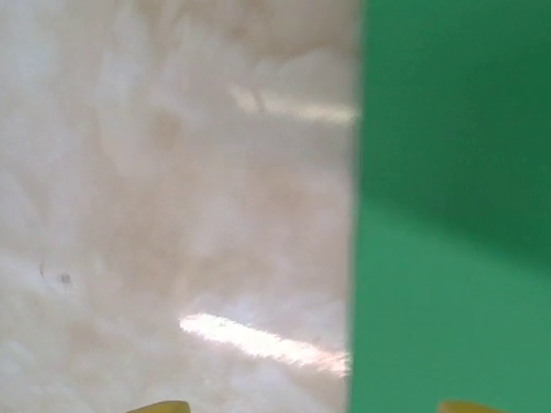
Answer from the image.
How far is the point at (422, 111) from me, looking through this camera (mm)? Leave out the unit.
155
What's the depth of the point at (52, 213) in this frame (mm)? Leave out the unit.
202
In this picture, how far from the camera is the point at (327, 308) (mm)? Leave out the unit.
174
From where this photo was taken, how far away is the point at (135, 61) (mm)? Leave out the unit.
182
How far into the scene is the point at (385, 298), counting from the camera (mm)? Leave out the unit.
167
